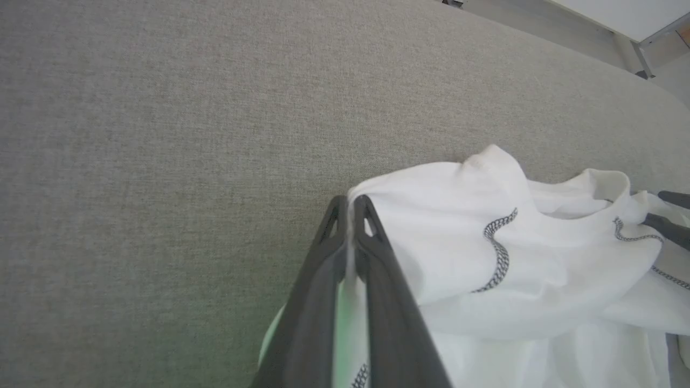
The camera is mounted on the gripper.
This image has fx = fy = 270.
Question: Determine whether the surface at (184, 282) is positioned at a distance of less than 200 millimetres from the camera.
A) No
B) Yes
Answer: B

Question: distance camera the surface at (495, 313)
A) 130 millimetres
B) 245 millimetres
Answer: A

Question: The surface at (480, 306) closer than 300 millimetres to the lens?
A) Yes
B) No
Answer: A

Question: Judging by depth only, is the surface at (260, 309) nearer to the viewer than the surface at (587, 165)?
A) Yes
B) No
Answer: A

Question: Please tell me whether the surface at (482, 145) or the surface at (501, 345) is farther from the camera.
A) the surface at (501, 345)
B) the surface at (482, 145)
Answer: B

